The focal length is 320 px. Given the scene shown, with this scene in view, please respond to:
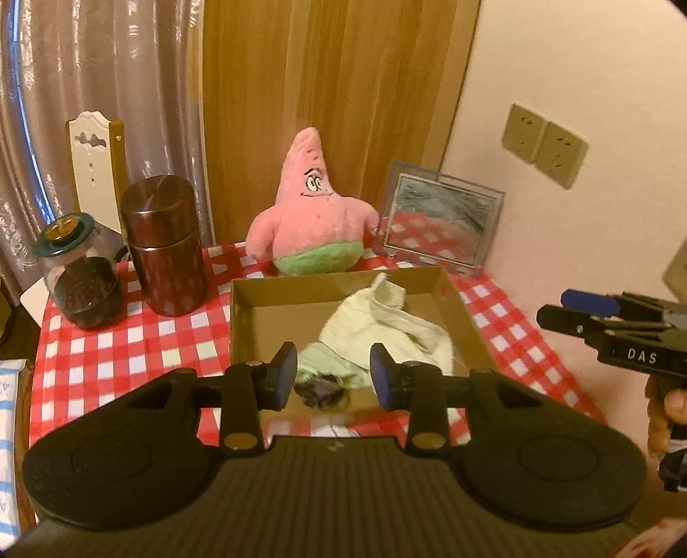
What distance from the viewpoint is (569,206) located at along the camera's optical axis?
41.4 centimetres

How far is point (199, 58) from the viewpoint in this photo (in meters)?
0.364

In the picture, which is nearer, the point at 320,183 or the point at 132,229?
the point at 132,229

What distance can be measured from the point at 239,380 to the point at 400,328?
13.17 inches

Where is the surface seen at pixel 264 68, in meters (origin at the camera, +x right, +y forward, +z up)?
(-0.107, 0.410, 0.309)

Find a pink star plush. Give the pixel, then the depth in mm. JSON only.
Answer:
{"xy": [313, 223], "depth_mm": 471}

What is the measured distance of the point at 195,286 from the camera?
456 mm

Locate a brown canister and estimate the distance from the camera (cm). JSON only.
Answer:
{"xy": [165, 253], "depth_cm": 38.7}

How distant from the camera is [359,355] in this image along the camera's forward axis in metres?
0.414

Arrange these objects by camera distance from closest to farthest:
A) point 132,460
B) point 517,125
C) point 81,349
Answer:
point 132,460, point 81,349, point 517,125

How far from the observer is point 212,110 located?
1.392 feet

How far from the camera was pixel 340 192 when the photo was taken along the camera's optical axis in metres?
0.631

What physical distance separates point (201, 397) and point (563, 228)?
56.3 centimetres

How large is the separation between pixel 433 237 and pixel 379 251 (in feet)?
0.350

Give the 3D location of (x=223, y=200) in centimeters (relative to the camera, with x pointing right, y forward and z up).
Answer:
(-19.7, 53.9, 12.7)

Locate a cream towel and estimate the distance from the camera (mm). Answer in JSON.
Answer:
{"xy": [386, 322], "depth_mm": 405}

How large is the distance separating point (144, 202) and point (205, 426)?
0.295m

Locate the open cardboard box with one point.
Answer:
(241, 317)

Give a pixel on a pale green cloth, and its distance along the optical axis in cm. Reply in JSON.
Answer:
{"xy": [322, 360], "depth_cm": 38.8}

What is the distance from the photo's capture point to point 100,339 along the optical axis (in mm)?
395

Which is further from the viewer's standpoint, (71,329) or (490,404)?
(71,329)

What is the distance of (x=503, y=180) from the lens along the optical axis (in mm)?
539

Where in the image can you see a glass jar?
(81, 279)
